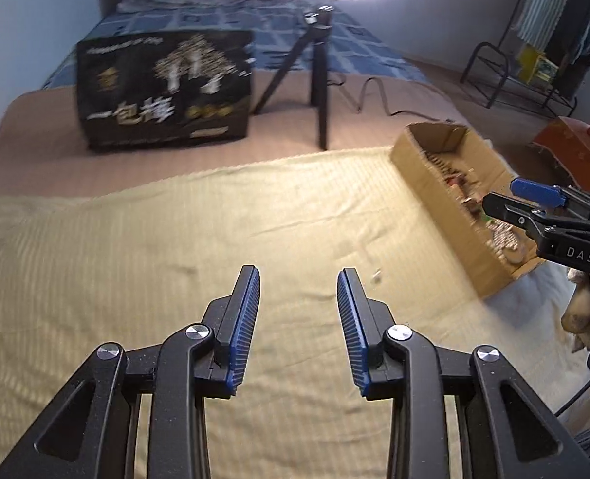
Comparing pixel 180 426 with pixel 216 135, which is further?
pixel 216 135

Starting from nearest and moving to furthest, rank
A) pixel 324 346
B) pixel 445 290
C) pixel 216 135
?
pixel 324 346, pixel 445 290, pixel 216 135

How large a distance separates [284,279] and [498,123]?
1.83m

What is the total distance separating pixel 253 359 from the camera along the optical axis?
24.4 centimetres

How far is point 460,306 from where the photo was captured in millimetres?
308

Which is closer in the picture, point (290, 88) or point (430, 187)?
point (430, 187)

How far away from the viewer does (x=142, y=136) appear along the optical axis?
333mm

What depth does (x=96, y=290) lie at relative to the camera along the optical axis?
240 mm

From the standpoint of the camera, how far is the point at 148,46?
271 millimetres

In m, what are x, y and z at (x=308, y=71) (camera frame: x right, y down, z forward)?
(0.030, -0.353, 0.563)

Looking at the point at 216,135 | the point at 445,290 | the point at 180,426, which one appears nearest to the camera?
the point at 180,426

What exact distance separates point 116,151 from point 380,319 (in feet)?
1.28

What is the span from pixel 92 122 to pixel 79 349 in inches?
10.47

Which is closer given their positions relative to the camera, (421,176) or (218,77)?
(218,77)

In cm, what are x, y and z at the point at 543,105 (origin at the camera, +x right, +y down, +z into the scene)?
(257.6, -126.2, 205.8)

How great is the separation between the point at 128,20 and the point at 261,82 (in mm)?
656

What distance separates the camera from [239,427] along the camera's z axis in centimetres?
21.0

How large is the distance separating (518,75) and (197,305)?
2388 mm

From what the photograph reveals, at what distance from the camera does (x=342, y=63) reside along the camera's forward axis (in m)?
0.64

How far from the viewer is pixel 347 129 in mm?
463

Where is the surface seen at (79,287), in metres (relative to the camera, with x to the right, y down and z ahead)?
(-0.208, 0.054, 0.236)

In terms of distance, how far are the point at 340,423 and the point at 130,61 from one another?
1.446 ft

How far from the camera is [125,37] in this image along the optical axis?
0.25 m
